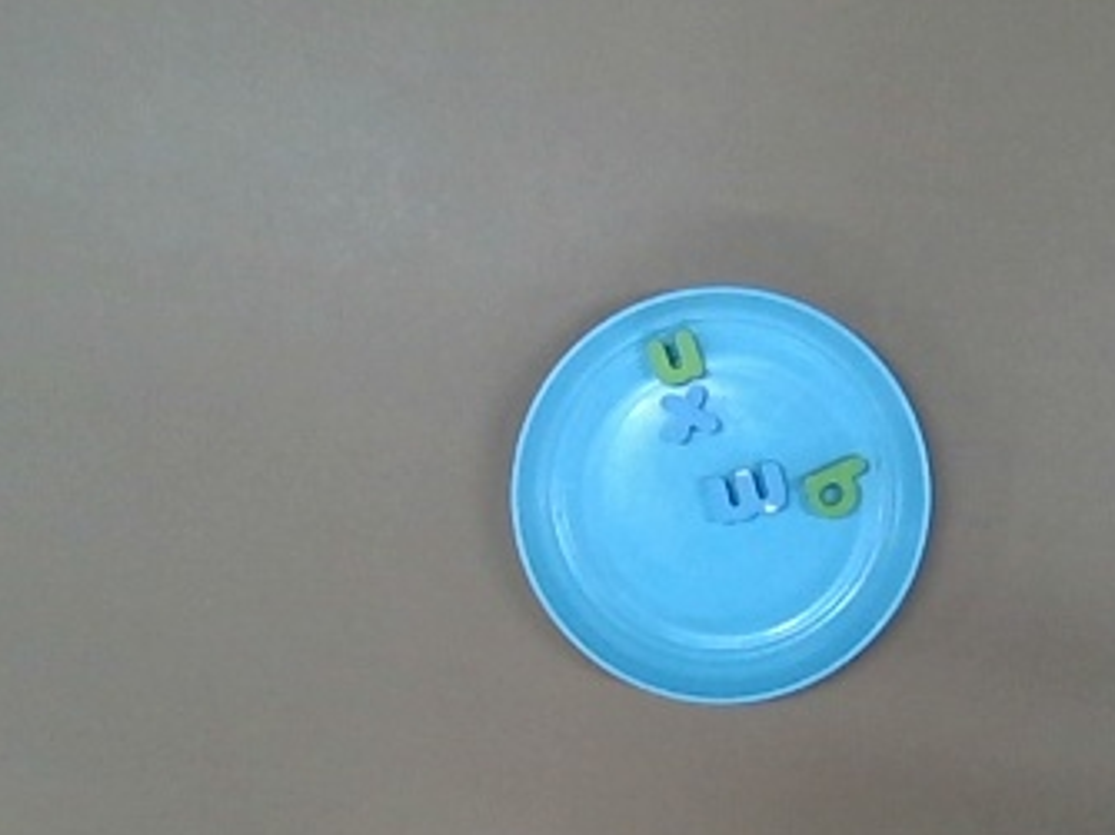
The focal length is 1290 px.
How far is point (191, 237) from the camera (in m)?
0.630
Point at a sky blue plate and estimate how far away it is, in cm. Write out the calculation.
Pixel: (594, 560)
Edges: (510, 495), (933, 495)
Apparent size = 933 - 510 = 423 px
True size ≈ 20.2 cm
Distance from the camera = focal length · true size / apparent size = 1290 · 20.2 / 423 = 61.6 cm
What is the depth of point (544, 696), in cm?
66.0
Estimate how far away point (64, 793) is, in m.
0.677
